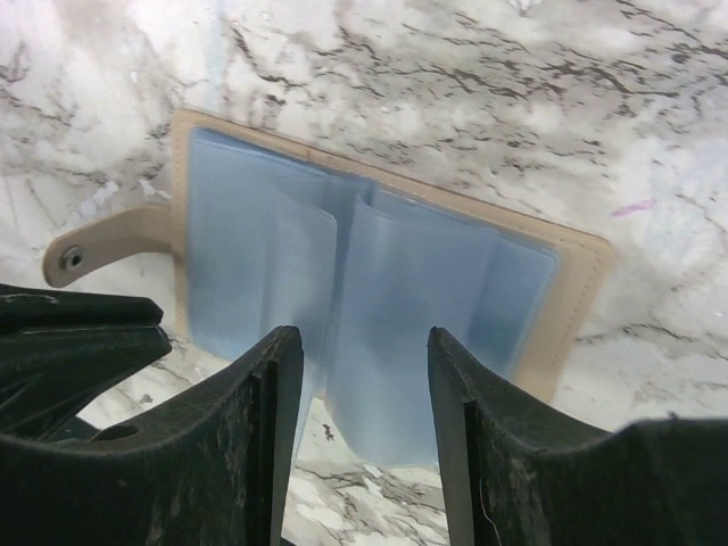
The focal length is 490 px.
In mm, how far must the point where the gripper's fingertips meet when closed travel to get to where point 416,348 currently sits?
32

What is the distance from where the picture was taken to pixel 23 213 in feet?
0.83

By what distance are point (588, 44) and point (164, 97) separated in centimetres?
14.7

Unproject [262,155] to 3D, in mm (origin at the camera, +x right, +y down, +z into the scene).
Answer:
(-36, -42, 179)

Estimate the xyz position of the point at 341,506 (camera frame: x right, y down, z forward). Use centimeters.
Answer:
(-1.1, 11.4, 24.0)

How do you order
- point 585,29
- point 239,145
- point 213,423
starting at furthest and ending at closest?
1. point 239,145
2. point 585,29
3. point 213,423

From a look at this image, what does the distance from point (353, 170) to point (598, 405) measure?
115 mm

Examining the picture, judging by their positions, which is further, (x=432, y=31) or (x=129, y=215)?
(x=129, y=215)

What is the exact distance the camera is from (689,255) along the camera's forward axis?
0.439 ft

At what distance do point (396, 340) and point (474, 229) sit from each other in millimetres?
49

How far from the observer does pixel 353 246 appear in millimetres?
172

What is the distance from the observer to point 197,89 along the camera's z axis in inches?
7.10

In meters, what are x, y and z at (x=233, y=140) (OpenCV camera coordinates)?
(-0.047, -0.048, 0.182)

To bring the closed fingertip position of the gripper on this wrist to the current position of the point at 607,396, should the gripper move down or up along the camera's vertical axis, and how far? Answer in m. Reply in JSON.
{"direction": "down", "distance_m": 0.021}

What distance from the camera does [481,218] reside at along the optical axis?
153 millimetres

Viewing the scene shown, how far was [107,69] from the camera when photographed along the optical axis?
0.19 m

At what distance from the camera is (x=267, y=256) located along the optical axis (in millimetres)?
195

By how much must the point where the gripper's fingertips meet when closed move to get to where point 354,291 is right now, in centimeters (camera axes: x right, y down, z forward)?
(-0.3, -1.3, 2.7)

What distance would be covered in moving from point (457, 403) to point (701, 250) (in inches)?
3.60

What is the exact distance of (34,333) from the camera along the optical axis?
0.15 m

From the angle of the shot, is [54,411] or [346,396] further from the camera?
[346,396]

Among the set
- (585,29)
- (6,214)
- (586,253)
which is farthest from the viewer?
(6,214)

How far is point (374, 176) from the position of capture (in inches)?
6.43

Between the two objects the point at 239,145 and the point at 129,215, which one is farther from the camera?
the point at 129,215

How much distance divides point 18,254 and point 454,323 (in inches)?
9.44

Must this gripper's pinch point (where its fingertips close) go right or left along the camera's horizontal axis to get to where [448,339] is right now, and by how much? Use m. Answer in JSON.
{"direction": "right", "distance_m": 0.022}
